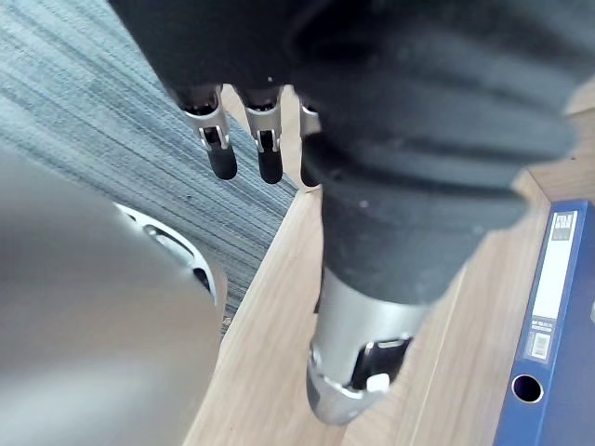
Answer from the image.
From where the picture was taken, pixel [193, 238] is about 57.3 cm away.
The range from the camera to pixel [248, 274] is 62.9 cm.
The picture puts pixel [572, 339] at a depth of 27.9 cm.
